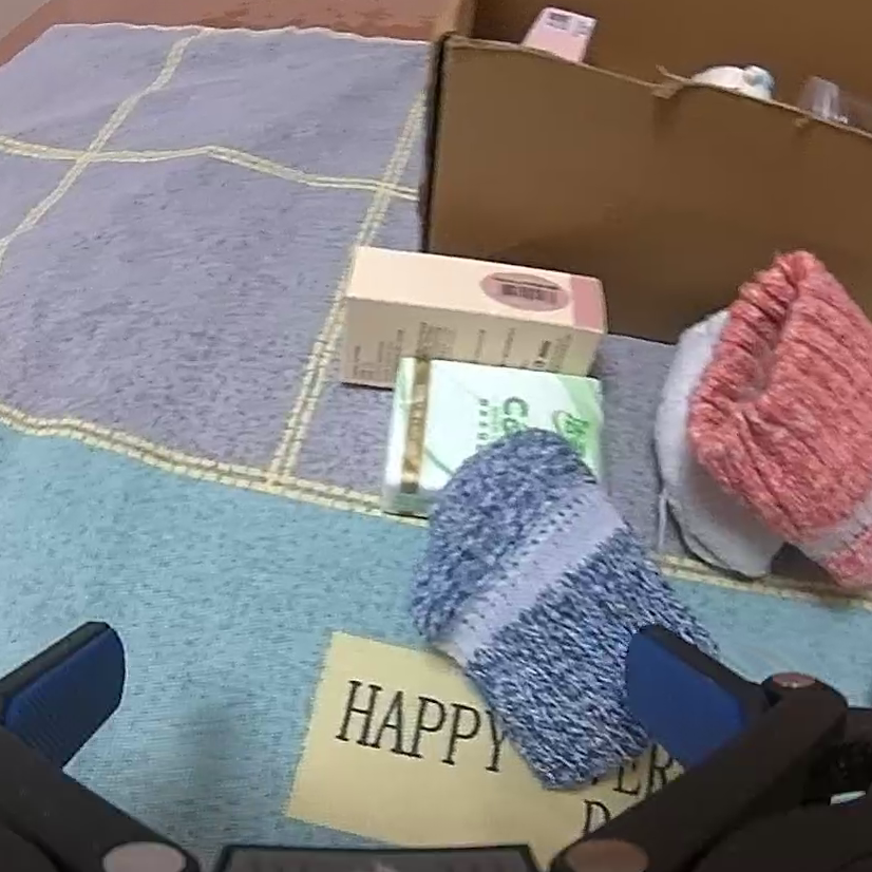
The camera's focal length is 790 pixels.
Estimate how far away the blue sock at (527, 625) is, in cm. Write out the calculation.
Physical size ≈ 5.3 cm
Edges: (464, 674), (639, 541)
Size in the image = sqrt((639 - 464)^2 + (674 - 541)^2) = 220 px
Distance from the camera = focal length * physical size / size in the image = 790 * 5.3 / 220 = 19.0 cm
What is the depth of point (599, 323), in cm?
22.7
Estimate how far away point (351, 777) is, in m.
0.187
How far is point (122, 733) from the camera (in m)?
0.190
